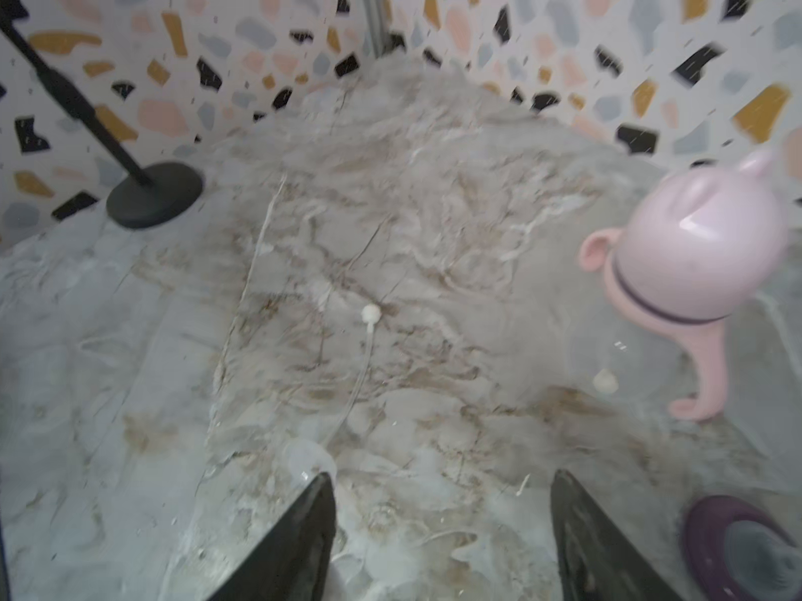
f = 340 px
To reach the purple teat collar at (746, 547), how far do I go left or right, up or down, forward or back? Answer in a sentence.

The displacement from the fingertips to the purple teat collar at (746, 547) in the end-effector frame is 7.5 in to the right, 5.4 in down and 2.5 in forward.

